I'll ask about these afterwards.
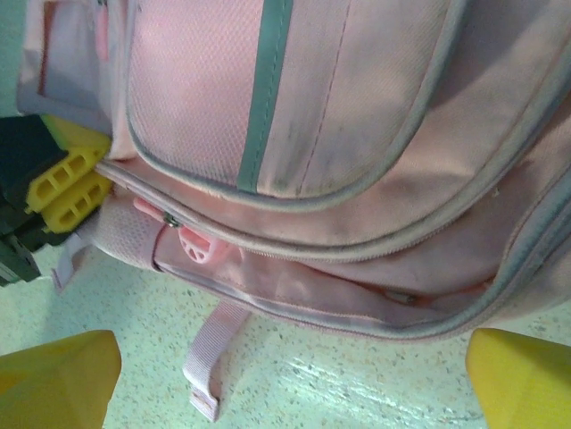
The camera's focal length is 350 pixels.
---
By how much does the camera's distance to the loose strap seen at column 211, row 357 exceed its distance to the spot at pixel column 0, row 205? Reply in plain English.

Seen from the camera, the loose strap seen at column 211, row 357 lies further off than the spot at pixel column 0, row 205 by about 3.7 cm.

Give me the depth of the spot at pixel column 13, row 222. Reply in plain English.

The depth of the spot at pixel column 13, row 222 is 19.5 cm.

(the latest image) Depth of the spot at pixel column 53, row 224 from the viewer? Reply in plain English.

The spot at pixel column 53, row 224 lies at roughly 20.6 cm from the camera.

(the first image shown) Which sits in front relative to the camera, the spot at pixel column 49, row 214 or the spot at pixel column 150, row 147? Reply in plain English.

Of the spot at pixel column 49, row 214 and the spot at pixel column 150, row 147, the camera is closer to the spot at pixel column 150, row 147.

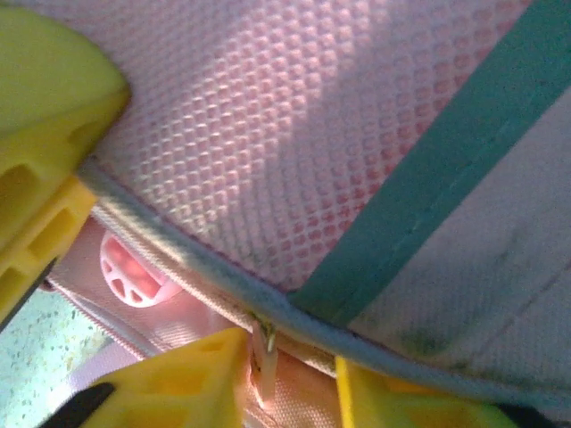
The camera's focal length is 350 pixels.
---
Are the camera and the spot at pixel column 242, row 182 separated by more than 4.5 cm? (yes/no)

yes

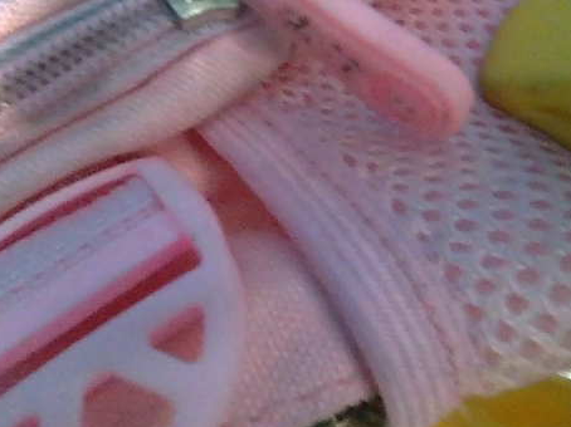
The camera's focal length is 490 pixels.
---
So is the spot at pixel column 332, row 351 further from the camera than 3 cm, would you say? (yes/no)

yes

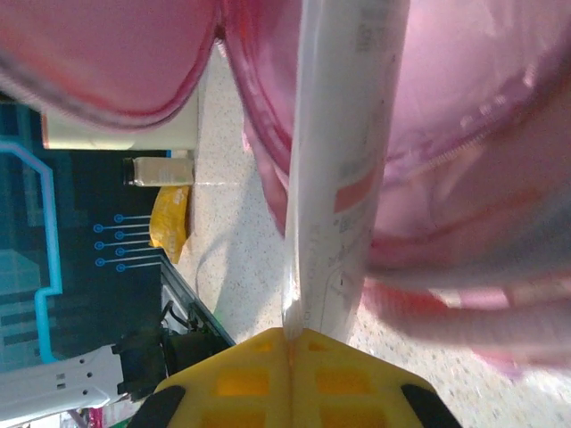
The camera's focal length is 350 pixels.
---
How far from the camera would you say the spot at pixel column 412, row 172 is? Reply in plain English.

The spot at pixel column 412, row 172 is at a depth of 22.2 cm.

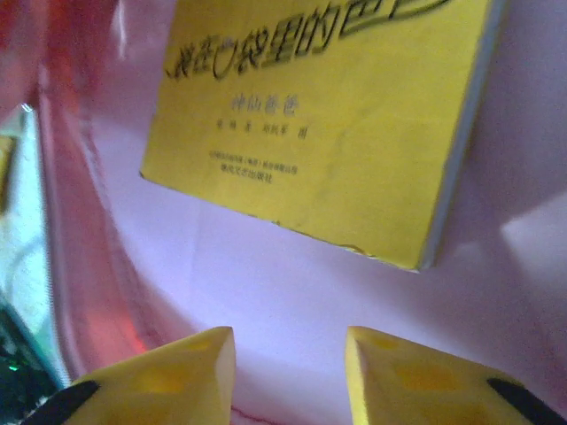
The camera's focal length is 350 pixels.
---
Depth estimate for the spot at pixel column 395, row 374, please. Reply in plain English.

The camera is separated from the spot at pixel column 395, row 374 by 6.7 cm.

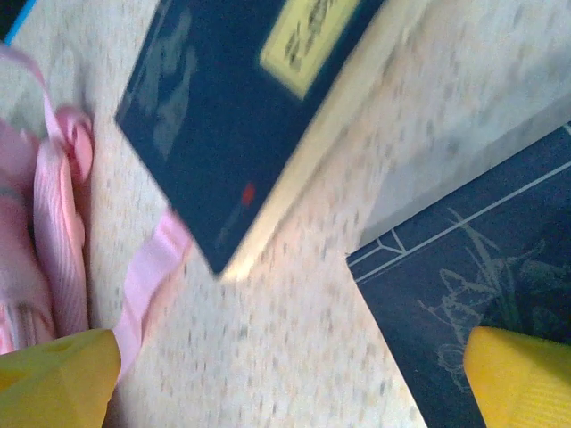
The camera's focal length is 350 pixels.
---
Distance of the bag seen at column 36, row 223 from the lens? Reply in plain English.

The distance between the lens and the bag seen at column 36, row 223 is 23.3 cm.

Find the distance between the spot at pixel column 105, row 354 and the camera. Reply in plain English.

The z-distance from the camera to the spot at pixel column 105, row 354 is 8.8 cm.

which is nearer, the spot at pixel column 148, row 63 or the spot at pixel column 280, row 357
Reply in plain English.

Between the spot at pixel column 148, row 63 and the spot at pixel column 280, row 357, the one more in the foreground is the spot at pixel column 280, row 357.

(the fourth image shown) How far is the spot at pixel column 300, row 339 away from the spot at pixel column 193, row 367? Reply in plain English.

Measured in 3D, the distance from the spot at pixel column 300, row 339 to the spot at pixel column 193, row 367 is 2.6 cm.

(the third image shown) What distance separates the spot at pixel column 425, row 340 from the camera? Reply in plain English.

Seen from the camera, the spot at pixel column 425, row 340 lies at a depth of 6.0 cm.

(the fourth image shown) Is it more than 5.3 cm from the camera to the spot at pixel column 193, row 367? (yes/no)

yes

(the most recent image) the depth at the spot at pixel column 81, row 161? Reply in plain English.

The picture puts the spot at pixel column 81, row 161 at a depth of 22.9 cm.

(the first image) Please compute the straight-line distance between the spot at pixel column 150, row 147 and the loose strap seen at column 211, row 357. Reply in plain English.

The spot at pixel column 150, row 147 and the loose strap seen at column 211, row 357 sit about 14.0 cm from each other.

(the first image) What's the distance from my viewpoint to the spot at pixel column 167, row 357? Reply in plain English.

Seen from the camera, the spot at pixel column 167, row 357 lies at a depth of 26.5 cm.

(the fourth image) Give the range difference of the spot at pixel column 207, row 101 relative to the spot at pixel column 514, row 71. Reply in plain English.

From the viewpoint, the spot at pixel column 207, row 101 is farther than the spot at pixel column 514, row 71 by approximately 33.2 cm.

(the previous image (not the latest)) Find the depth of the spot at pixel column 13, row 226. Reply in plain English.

The depth of the spot at pixel column 13, row 226 is 38.7 cm.

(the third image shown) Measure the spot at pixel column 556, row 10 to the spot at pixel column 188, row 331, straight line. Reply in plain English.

A string stretched from the spot at pixel column 556, row 10 to the spot at pixel column 188, row 331 would measure 6.1 cm.

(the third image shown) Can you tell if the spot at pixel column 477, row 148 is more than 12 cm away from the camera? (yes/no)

no

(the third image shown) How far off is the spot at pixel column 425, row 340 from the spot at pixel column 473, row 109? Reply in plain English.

The estimated distance from the spot at pixel column 425, row 340 to the spot at pixel column 473, row 109 is 3.3 cm.

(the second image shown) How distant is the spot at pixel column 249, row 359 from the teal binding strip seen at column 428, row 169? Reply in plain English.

The segment joining the teal binding strip seen at column 428, row 169 and the spot at pixel column 249, row 359 has a length of 6.3 cm.

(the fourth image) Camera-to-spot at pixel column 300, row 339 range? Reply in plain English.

The distance from the camera to the spot at pixel column 300, row 339 is 8.3 cm.

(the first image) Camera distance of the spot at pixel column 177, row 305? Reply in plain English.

The estimated depth of the spot at pixel column 177, row 305 from the camera is 26.0 cm.

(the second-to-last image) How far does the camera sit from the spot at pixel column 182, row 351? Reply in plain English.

The spot at pixel column 182, row 351 is at a depth of 7.6 cm.

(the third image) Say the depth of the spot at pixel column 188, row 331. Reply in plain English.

The spot at pixel column 188, row 331 appears at a camera distance of 6.2 cm.

